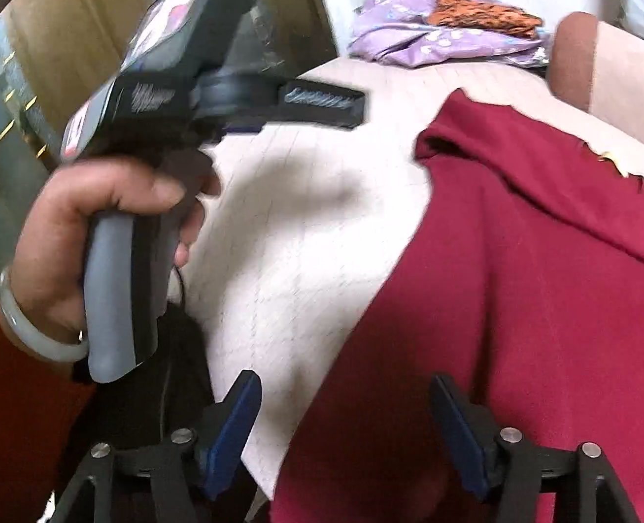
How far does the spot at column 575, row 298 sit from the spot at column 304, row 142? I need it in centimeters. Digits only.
33.3
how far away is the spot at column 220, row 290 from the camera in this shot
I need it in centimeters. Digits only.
23.2
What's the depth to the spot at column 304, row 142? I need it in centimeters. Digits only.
36.1
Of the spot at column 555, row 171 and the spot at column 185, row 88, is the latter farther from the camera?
No
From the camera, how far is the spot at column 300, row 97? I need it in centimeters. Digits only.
11.3
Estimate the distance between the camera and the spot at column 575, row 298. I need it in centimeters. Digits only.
14.9
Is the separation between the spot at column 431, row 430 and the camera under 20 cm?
Yes
